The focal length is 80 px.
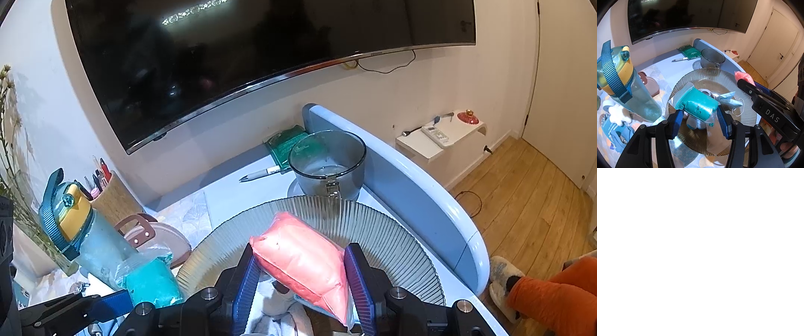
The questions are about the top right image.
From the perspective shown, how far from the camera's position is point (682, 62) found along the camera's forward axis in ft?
1.181

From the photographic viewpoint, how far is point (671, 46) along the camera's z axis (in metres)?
0.374

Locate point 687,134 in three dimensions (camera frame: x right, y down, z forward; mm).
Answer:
(-29, 116, 166)

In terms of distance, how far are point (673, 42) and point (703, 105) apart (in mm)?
402

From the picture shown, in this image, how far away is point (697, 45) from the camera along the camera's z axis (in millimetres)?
408

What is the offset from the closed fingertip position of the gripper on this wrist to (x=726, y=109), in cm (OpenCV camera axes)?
(8.7, 4.1, 11.5)

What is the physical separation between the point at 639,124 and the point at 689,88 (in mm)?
210

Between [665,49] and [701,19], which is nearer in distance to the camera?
[701,19]

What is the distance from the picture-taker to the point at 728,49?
2.765 ft

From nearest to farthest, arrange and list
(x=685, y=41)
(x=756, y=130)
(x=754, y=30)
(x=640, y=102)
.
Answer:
(x=756, y=130)
(x=640, y=102)
(x=685, y=41)
(x=754, y=30)

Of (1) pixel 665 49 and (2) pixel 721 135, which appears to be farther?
(1) pixel 665 49

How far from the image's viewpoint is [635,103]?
0.315 feet

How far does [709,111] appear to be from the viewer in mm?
96

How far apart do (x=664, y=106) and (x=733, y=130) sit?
21.7 centimetres

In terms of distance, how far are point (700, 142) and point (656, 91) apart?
20.0cm

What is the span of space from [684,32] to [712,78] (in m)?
0.299

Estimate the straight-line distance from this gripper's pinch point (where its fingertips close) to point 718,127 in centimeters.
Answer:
7.5

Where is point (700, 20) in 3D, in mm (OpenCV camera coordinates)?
(3, -278, 251)

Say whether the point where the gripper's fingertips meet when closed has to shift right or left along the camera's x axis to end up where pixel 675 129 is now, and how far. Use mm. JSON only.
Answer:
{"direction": "left", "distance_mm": 25}

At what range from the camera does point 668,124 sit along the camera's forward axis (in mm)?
71

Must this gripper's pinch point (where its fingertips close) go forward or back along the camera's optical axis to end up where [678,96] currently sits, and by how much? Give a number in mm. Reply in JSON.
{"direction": "back", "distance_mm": 27}

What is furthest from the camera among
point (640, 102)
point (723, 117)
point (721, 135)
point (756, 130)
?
point (721, 135)

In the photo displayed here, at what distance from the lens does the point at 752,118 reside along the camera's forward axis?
0.198m

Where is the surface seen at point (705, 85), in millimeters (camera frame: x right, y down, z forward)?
(20, -3, 289)

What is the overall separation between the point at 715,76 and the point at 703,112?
22.6 centimetres

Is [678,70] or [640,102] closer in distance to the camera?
[640,102]

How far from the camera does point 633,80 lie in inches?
3.19
